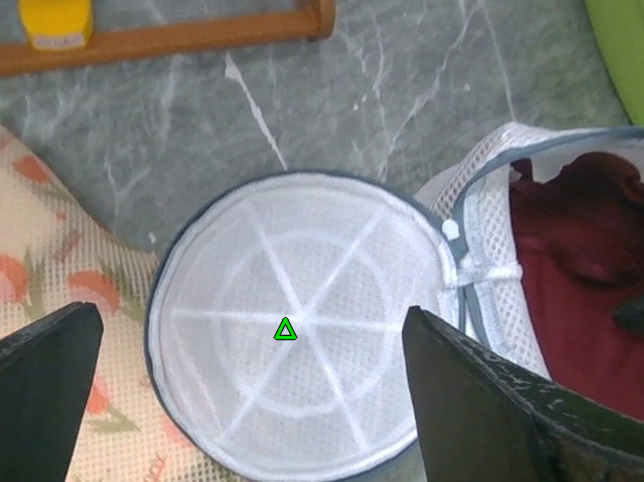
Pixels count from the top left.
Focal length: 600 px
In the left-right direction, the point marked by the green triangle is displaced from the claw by 10 mm to the right.
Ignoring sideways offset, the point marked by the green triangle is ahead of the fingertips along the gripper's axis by 67 mm.
